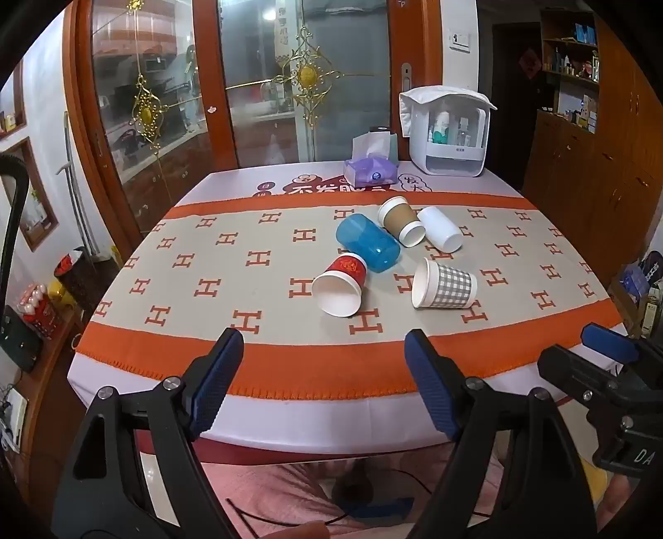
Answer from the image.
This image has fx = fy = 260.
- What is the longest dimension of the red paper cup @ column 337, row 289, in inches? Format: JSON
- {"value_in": 3.7}
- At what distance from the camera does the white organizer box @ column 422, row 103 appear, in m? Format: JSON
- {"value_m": 0.611}
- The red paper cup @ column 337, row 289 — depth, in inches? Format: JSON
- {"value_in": 13.9}
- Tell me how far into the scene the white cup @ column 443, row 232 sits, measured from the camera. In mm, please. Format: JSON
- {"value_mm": 442}
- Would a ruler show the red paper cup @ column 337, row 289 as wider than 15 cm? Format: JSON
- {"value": false}
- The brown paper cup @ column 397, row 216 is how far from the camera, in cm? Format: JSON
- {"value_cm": 47.6}
